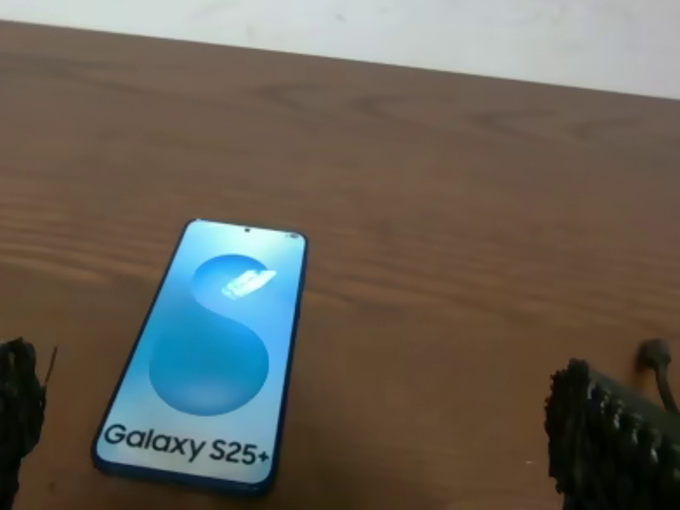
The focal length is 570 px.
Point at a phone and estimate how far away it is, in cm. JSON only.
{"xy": [193, 417], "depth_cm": 23.6}
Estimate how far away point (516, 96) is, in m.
0.56
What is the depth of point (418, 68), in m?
0.59
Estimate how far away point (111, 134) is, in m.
0.42
